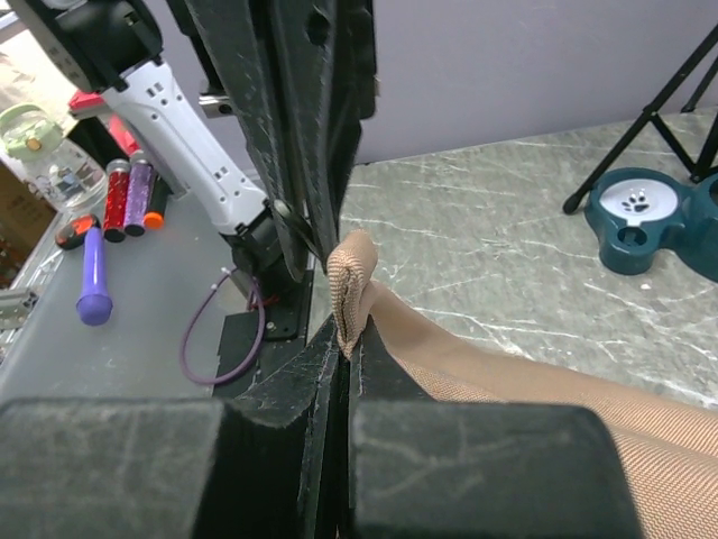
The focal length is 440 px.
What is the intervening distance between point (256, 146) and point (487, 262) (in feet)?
1.663

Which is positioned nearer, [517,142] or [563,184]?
[563,184]

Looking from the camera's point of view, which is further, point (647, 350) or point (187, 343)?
point (187, 343)

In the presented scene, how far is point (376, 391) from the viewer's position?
81 millimetres

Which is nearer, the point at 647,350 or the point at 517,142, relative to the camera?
the point at 647,350

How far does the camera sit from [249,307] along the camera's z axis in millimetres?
641

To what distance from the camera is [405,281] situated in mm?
620

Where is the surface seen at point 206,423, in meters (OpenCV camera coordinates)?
(-0.012, 0.012, 0.033)

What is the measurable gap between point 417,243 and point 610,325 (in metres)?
0.276

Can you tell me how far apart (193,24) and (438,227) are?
1.783 feet

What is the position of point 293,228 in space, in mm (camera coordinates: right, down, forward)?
(-25, -13, 151)

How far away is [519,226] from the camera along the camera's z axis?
0.636m

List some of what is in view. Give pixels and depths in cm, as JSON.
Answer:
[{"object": "blue bowl", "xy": [640, 213], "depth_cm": 57.8}]

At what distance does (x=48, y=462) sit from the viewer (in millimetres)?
31

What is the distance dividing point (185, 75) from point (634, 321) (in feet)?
2.460

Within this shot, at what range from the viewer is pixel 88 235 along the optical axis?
0.797m

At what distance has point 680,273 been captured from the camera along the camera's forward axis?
0.537m

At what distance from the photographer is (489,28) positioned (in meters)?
0.654
